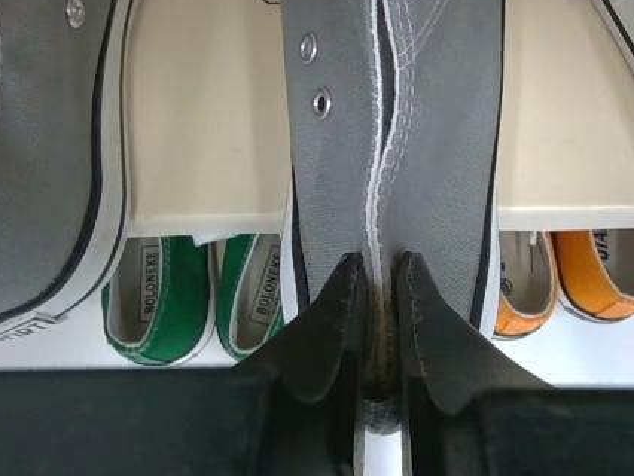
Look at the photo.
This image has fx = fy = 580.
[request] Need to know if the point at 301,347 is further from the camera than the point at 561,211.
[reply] no
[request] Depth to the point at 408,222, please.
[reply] 14.7cm or so.
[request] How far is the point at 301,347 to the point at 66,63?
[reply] I'd say 12.7cm.
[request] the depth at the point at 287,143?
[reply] Estimated at 20.1cm.
